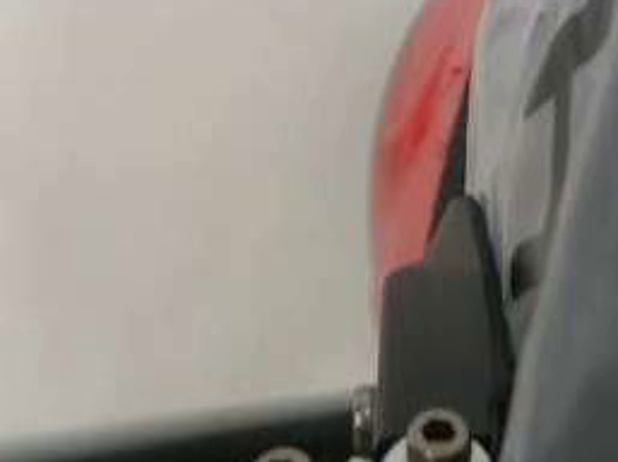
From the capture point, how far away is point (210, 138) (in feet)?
1.37

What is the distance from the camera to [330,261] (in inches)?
18.22

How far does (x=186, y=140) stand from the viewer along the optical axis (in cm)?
41.9

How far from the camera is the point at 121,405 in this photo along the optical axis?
0.52 m

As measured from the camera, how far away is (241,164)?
1.400 ft

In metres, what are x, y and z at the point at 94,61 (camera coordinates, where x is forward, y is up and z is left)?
(0.394, 0.061, 0.100)

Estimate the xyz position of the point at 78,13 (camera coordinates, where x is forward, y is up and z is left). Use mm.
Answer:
(382, 76, 105)

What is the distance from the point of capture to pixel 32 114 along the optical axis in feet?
1.34

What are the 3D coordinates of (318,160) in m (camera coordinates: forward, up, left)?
(0.427, 0.028, -0.007)

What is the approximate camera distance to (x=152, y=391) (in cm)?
51.1

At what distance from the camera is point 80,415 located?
0.52 metres

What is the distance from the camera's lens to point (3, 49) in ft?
1.28
